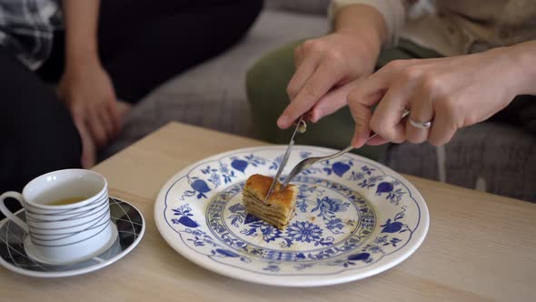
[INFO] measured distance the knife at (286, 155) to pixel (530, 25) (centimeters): 30.2
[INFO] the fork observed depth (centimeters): 66.0
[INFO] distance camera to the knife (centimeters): 68.5
